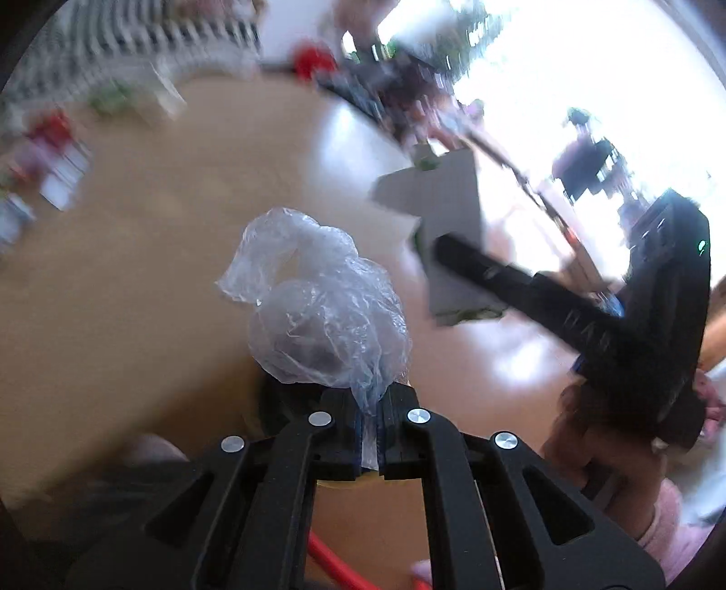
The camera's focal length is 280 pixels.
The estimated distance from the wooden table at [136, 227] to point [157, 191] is 0.048 m.
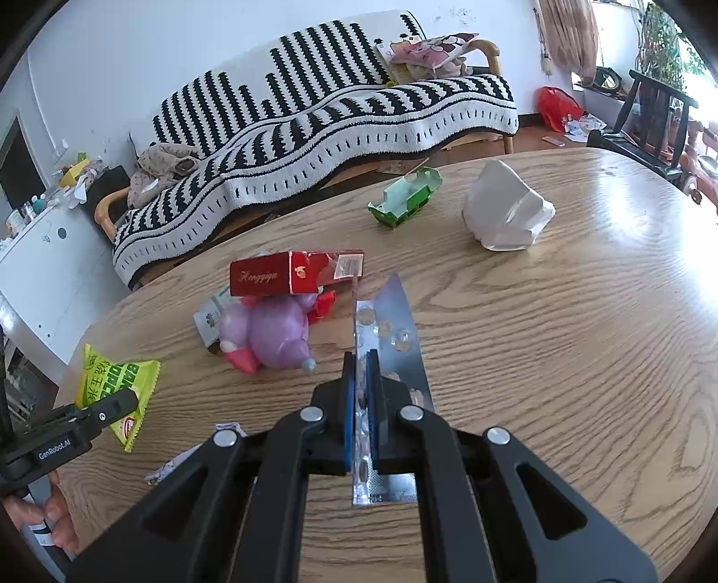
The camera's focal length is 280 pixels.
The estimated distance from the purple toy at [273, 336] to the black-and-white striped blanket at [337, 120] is 0.784 m.
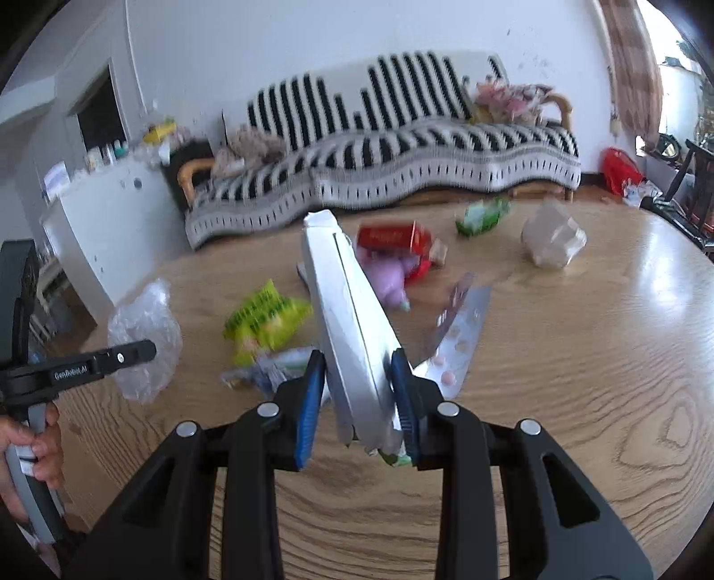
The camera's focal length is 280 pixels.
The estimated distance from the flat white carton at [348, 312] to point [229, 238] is 1.075 m.
